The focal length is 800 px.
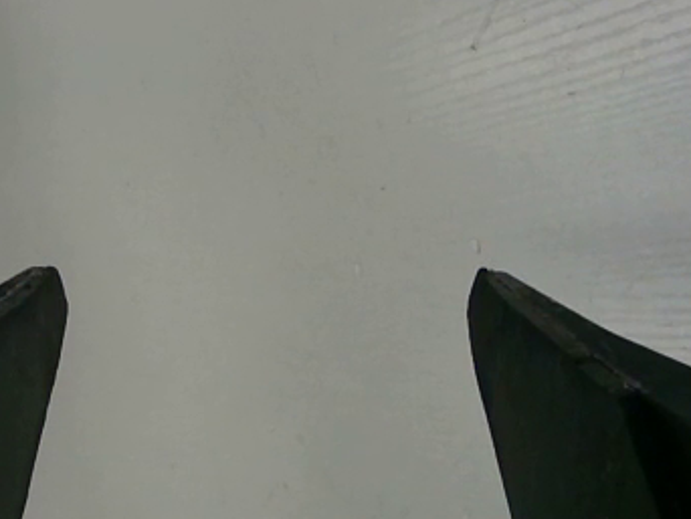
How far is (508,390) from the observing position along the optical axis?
0.129 metres

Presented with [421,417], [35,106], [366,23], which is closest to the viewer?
[366,23]

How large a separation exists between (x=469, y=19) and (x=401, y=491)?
18.1 centimetres

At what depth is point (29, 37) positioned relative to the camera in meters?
0.418

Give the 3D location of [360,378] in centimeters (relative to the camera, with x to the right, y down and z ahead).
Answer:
(0.5, 4.6, 32.4)

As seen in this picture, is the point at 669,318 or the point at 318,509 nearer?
the point at 669,318

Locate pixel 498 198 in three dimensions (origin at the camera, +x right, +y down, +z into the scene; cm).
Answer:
(5.0, -2.1, 27.0)

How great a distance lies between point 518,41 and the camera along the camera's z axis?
25.4 cm

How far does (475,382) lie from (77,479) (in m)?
0.290

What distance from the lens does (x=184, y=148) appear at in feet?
1.177

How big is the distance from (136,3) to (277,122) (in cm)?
10.2

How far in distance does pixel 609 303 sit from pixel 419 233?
6.9cm

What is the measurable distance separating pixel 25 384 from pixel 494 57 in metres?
0.188

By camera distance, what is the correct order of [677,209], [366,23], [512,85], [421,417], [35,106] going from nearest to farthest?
[677,209], [512,85], [366,23], [421,417], [35,106]

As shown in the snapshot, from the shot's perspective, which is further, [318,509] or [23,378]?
[318,509]

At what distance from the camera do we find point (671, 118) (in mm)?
232

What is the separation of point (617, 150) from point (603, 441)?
16.7cm

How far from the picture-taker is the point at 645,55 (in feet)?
0.761

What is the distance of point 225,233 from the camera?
13.94 inches

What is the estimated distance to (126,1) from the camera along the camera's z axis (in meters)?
0.363

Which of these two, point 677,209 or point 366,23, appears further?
point 366,23

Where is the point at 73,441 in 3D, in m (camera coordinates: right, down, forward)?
(-0.161, 0.107, 0.470)

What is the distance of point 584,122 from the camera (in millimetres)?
247
